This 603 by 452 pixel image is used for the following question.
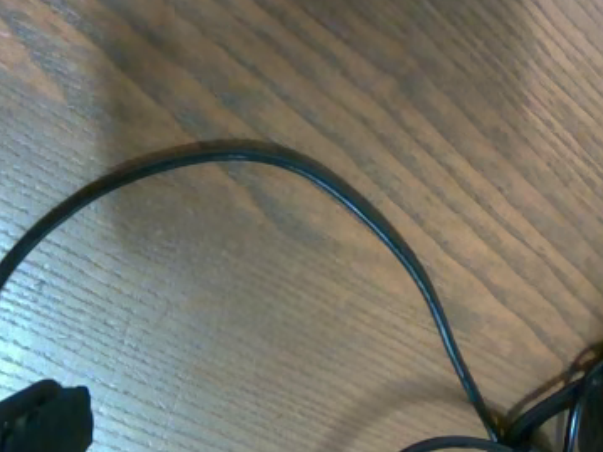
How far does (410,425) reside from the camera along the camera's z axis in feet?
0.77

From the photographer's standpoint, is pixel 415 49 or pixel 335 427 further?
pixel 335 427

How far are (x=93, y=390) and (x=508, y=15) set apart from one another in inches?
8.26

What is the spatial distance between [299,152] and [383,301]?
70mm

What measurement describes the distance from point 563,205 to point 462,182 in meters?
0.06

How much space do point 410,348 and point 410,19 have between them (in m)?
0.13

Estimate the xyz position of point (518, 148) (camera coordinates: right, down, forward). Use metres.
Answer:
(0.092, -0.033, 0.225)

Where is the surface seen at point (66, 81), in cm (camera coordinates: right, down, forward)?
(-7.2, -4.5, 17.2)

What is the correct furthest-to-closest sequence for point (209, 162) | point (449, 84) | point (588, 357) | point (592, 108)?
point (588, 357) → point (592, 108) → point (449, 84) → point (209, 162)

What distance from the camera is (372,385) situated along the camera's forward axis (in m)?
0.23

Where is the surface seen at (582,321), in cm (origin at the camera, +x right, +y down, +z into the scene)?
(13.6, 4.6, 25.4)

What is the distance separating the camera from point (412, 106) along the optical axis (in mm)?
207

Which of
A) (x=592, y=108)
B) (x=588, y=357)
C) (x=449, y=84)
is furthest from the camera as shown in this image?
(x=588, y=357)

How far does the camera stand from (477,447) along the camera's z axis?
24.6 cm

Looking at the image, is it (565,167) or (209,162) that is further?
(565,167)

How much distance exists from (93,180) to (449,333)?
0.499 ft

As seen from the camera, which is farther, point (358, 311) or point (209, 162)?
point (358, 311)

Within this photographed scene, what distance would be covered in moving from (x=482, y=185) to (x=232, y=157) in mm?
105

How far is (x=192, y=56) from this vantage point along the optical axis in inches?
7.13

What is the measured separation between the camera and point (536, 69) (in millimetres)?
220

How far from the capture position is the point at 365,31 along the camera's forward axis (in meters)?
0.20

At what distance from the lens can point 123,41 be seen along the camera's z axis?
0.17 metres

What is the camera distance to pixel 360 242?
21.1cm
